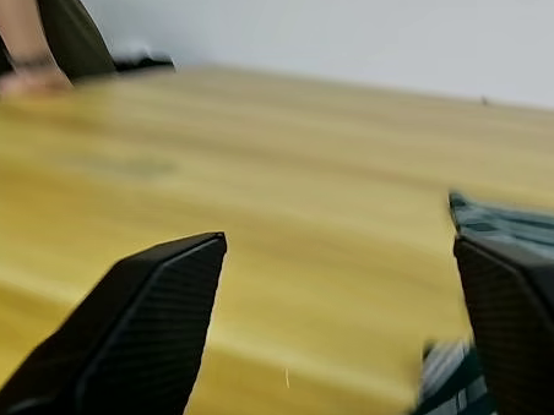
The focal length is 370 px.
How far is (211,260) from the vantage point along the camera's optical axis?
0.317ft

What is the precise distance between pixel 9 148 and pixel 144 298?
404mm

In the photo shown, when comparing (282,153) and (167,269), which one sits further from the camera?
(282,153)

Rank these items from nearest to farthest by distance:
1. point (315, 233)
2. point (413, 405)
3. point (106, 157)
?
point (413, 405) < point (315, 233) < point (106, 157)

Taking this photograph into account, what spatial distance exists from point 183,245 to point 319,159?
333 millimetres

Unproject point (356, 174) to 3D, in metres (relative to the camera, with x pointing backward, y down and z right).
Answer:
(-0.374, -0.034, 0.082)

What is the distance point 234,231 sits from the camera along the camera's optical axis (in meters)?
0.280

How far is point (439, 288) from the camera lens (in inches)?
9.04

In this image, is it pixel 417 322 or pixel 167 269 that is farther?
pixel 417 322

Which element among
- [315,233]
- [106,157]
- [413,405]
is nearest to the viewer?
[413,405]

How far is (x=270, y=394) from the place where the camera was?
0.537 feet

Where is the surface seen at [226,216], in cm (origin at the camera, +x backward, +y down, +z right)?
(-29.9, 0.7, -3.9)

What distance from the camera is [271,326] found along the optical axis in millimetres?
200

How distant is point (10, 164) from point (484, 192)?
0.438 metres

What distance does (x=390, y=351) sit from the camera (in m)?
0.186

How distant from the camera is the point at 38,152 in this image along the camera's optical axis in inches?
15.34

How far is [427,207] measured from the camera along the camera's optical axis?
317 millimetres

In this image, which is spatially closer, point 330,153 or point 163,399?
point 163,399

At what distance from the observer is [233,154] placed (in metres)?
0.409

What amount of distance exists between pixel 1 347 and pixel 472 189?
36.8 cm

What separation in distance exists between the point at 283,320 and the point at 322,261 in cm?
6.1

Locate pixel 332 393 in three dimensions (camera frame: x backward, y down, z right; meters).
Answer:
(-0.165, 0.084, 0.025)

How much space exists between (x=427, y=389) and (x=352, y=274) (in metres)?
0.089
